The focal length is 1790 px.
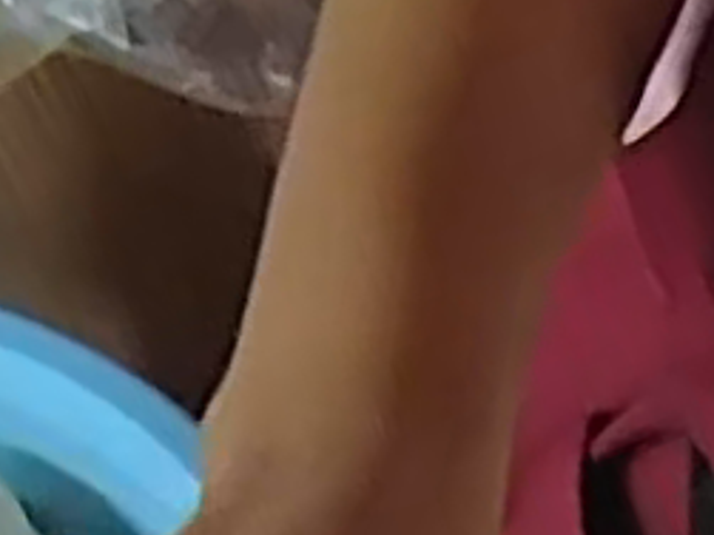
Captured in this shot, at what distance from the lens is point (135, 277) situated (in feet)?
2.529

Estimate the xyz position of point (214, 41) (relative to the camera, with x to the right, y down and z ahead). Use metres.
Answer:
(-0.058, -0.091, 0.729)

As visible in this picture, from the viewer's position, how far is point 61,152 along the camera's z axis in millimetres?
719

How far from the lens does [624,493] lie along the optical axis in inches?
20.40

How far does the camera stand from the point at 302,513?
0.248m

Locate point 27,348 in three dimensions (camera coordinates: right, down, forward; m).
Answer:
(-0.108, 0.026, 0.581)

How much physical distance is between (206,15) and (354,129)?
419 mm

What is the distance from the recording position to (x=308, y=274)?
0.294 m

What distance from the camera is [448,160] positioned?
31.0 centimetres

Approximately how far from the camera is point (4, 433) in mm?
610

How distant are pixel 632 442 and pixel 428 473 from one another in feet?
0.885

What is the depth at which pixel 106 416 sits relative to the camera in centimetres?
57.9

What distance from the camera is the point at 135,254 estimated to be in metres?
0.764

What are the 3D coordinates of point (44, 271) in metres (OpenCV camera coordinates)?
(-0.133, 0.002, 0.755)
